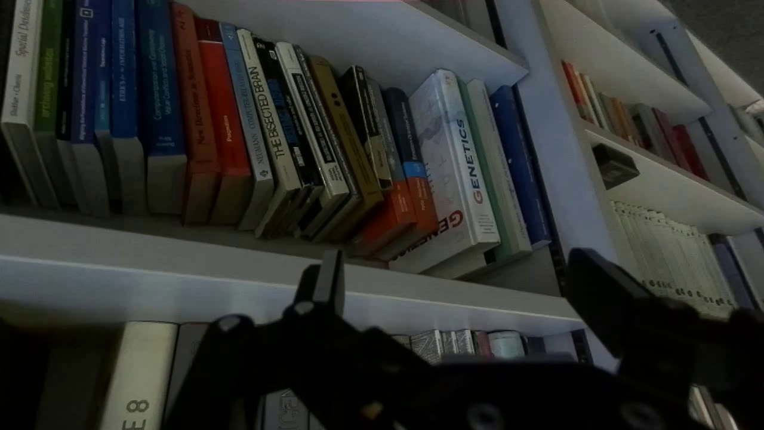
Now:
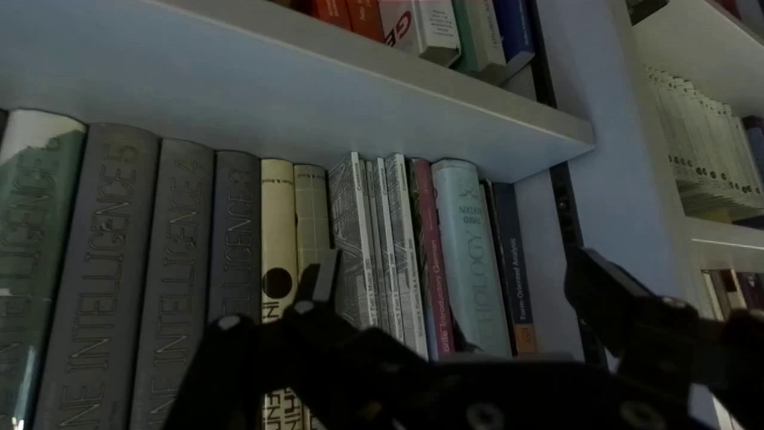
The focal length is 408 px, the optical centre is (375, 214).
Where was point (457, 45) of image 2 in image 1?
[498, 239]
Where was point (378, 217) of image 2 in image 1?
hidden
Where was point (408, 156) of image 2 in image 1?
[473, 330]
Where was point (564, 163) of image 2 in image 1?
[582, 330]
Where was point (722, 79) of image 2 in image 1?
[687, 211]
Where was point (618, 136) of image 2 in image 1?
hidden
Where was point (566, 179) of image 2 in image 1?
[584, 341]
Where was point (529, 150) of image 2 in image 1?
[557, 326]
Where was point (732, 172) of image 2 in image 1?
[705, 287]
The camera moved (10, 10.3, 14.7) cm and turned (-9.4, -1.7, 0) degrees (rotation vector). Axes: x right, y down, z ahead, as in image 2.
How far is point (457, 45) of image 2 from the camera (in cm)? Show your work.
Same point in image 1: (498, 239)
Lens distortion: small
Corrected for the turn = (498, 239) rotated by (9.4, 1.7, 0) degrees = (512, 172)
Disparity in y = 172 - 45 = 127 px
Pixels from centre = 172 - 214 = -42 px
Depth = (focal length * move down - pixels from centre * move ahead) / disparity = (408 * 10.3 - (-42) * 14.7) / 127 = (4202.4 - (-617.4)) / 127 = 4819.8 / 127 = 38.0 cm
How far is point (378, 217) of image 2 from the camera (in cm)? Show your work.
Same point in image 1: hidden, so can't triangulate
Estimated depth: about 32.9 cm
